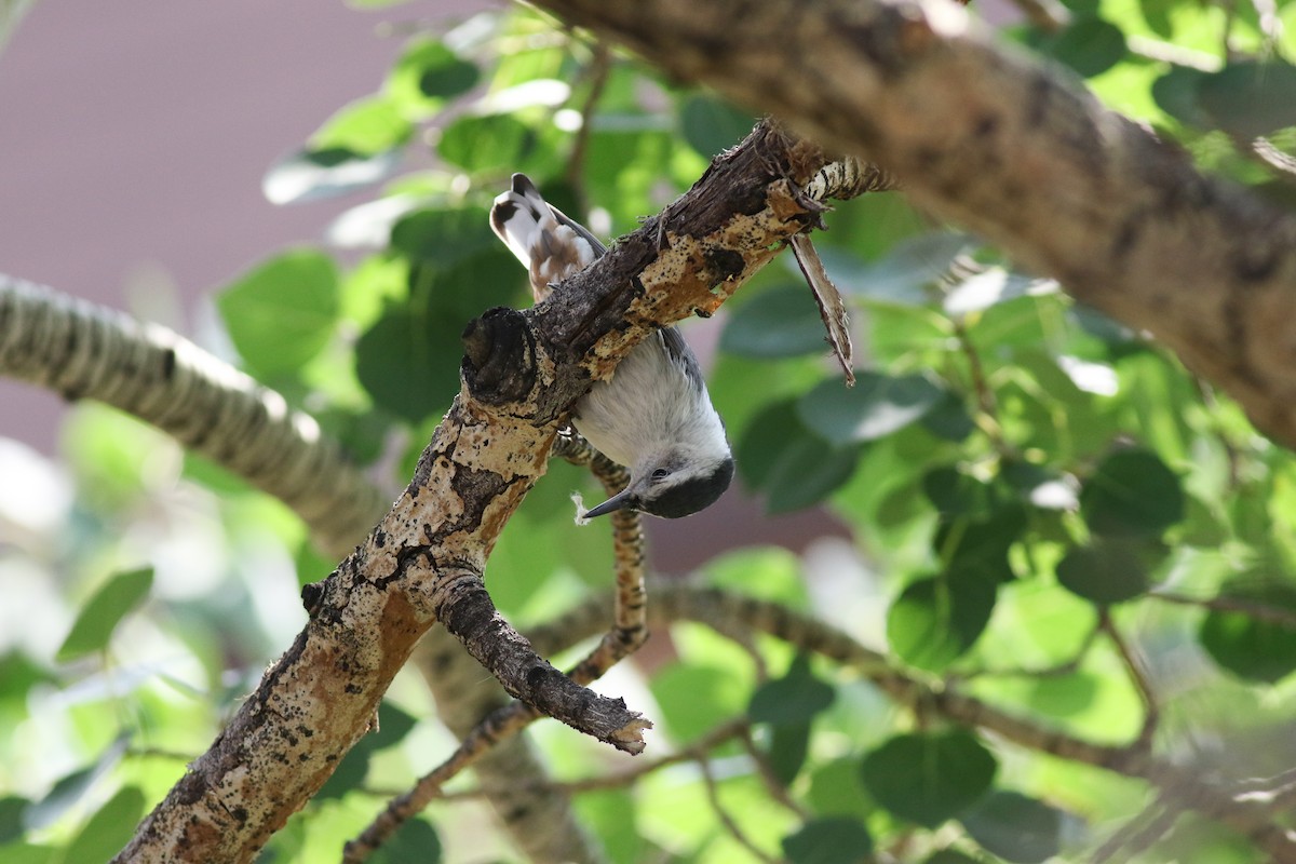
dist the bird at (640, 383) to the green leaf at (867, 407) = 0.08 meters
dist the spot at pixel (1280, 649) to the spot at pixel (445, 484) = 0.30 meters
dist the spot at pixel (366, 660) to the spot at pixel (612, 422) = 0.15 meters
the green leaf at (867, 407) camera range = 0.56 meters
relative depth the bird at (640, 383) wrt the spot at pixel (366, 660) = 0.13 meters
the spot at pixel (445, 484)/the spot at pixel (1280, 649) farther from lens = the spot at pixel (1280, 649)
the spot at pixel (612, 422) camera range = 0.57 meters
